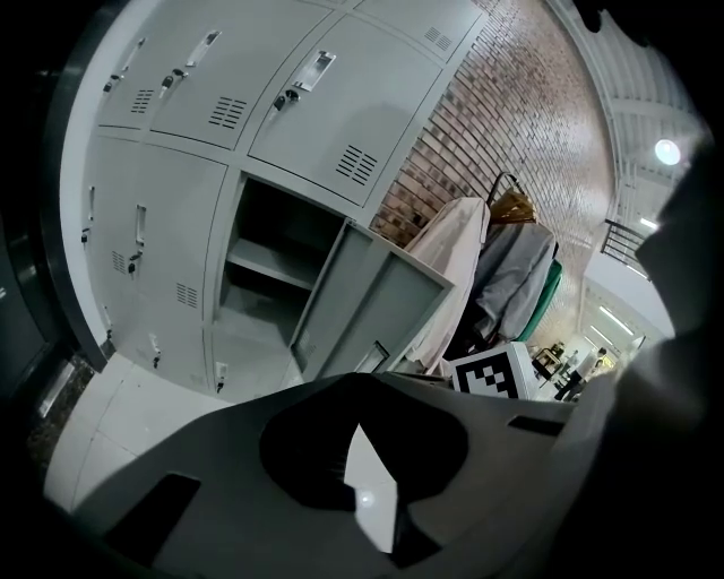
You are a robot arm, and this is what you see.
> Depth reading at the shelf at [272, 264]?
44.5 cm
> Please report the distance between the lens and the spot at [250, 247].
45.7 cm
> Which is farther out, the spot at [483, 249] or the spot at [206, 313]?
the spot at [483, 249]
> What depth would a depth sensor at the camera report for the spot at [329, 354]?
34.3 cm
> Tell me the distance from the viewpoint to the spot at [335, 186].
31.3 cm
